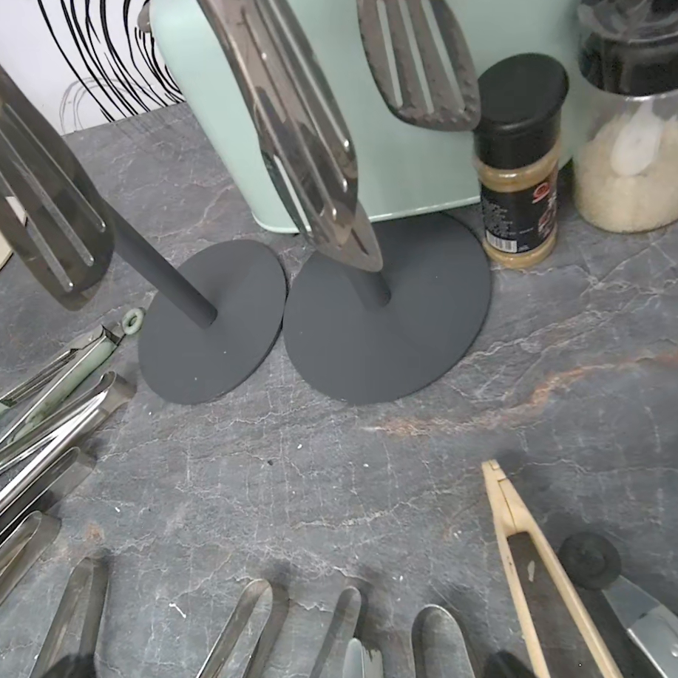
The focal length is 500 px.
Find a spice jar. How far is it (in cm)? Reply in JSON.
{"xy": [525, 85], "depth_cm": 21.5}
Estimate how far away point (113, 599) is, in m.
0.34
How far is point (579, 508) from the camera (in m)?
0.24
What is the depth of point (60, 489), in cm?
40.4
